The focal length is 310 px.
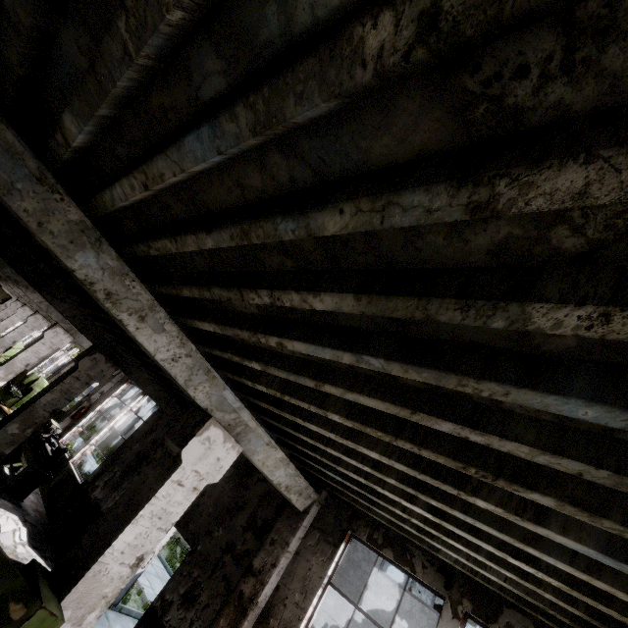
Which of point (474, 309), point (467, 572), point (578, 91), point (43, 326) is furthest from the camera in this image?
point (43, 326)

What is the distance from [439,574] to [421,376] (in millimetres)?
4667

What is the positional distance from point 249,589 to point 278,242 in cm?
617

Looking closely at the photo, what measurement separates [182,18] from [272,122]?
572 millimetres

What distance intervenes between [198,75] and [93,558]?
470 cm

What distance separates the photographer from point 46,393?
7.67 meters

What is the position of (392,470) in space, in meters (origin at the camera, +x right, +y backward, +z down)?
(0.89, -3.53, 1.76)

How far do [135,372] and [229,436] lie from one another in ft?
20.0

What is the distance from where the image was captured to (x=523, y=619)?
13.3 feet

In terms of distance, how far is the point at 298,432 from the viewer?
450cm

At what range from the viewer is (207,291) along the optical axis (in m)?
2.98

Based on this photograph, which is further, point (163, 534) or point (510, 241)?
point (163, 534)

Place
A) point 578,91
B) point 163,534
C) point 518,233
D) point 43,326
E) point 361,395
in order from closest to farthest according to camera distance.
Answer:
point 578,91 < point 518,233 < point 361,395 < point 163,534 < point 43,326

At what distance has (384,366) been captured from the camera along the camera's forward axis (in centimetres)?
208

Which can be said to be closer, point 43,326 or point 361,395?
point 361,395

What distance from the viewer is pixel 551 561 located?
2568 mm

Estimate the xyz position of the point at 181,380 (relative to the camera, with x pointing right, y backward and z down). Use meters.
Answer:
(-1.71, -4.04, 0.85)

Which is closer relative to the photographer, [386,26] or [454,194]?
[386,26]

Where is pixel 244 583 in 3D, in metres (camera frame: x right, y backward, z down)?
(-1.20, -5.46, 4.69)

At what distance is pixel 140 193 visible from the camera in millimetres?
2443

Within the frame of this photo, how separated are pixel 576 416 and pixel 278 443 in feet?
16.9

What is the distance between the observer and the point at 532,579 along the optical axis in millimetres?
3188

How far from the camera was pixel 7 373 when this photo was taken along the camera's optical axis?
11.5 m
